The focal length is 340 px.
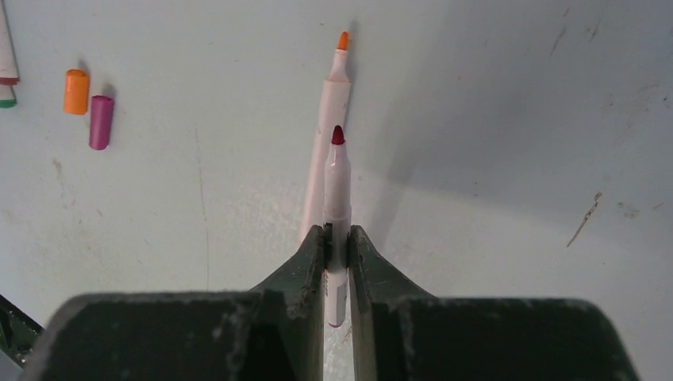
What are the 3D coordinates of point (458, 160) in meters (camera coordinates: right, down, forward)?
(0.052, -0.013, 0.148)

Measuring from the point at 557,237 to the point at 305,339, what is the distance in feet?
0.381

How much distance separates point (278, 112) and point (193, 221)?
0.111m

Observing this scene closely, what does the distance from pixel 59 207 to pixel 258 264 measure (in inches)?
8.89

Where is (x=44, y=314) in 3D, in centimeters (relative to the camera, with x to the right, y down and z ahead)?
(-36.7, 15.4, 42.0)

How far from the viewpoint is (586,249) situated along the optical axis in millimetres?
138

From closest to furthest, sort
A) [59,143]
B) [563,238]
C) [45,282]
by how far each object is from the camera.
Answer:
[563,238]
[59,143]
[45,282]

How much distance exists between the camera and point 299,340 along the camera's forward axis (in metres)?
0.072

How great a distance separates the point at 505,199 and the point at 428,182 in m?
0.033

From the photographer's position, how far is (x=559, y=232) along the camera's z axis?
0.140 meters

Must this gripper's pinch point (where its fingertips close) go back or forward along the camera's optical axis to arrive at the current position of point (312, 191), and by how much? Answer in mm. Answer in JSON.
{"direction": "forward", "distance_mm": 28}

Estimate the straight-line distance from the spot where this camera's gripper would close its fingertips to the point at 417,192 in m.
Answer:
0.043

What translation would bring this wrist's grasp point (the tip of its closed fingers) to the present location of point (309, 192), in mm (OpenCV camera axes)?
(-15, -17, 30)

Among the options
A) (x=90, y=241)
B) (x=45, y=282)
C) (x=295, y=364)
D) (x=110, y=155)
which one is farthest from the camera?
(x=45, y=282)

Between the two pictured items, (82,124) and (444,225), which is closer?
(444,225)

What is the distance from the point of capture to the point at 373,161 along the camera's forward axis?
0.539ft

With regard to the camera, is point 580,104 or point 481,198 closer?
point 580,104

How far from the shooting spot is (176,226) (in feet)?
0.811

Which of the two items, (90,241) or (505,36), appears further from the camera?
(90,241)

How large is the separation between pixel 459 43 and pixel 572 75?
0.042 m

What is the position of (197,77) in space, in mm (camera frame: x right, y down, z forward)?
(-81, -65, 193)

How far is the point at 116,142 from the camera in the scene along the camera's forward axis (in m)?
0.245

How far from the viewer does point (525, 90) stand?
0.129m

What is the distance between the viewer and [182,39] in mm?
188

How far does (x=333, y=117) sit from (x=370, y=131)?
18 millimetres

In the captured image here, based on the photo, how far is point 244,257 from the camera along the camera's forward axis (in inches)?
8.94

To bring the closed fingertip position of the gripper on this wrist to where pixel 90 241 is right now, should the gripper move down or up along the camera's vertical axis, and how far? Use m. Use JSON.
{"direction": "down", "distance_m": 0.028}
